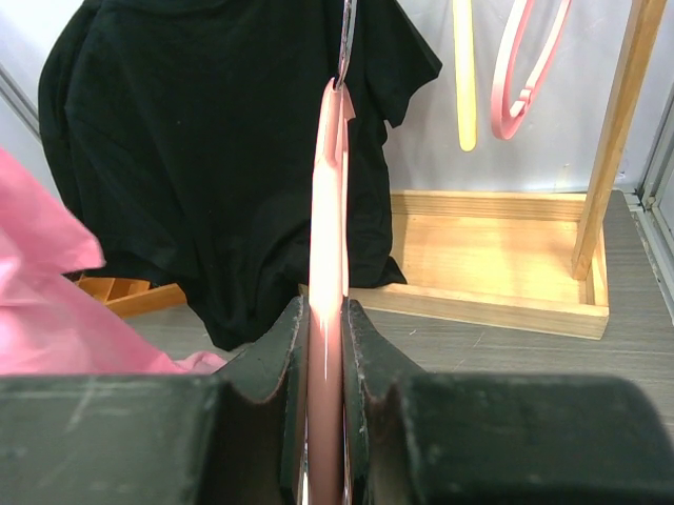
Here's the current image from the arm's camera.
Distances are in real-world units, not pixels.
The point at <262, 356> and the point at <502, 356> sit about 53.3 cm from each other.
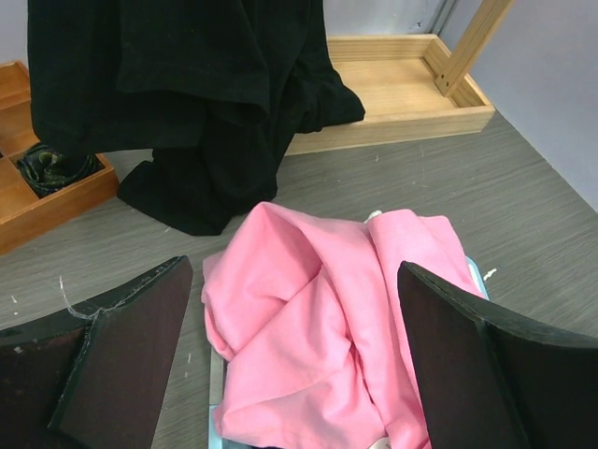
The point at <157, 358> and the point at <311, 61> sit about 50.1 cm from each other.
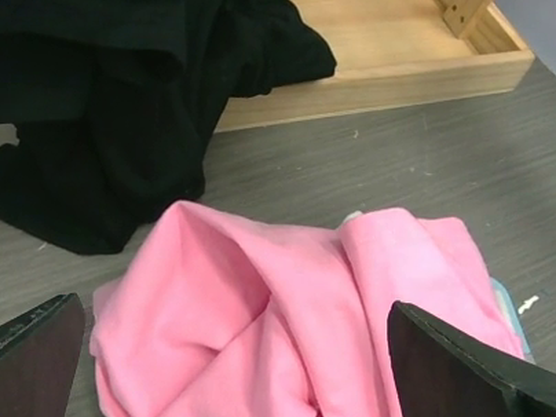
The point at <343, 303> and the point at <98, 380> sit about 14.8 cm from each other.
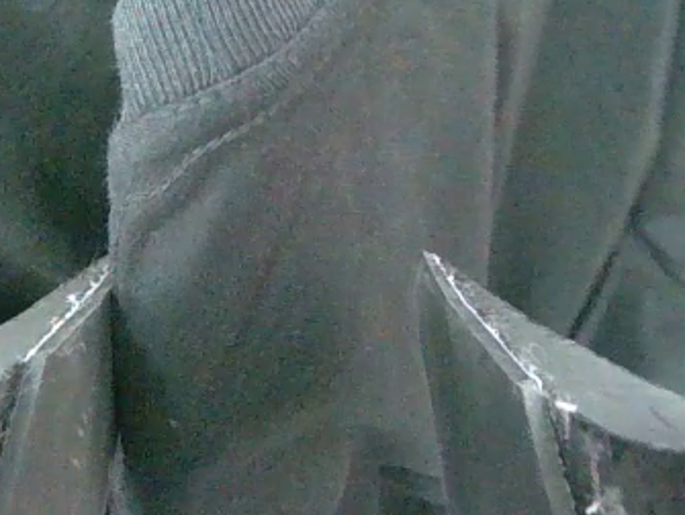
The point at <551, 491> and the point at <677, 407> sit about 1.5 cm from each other.
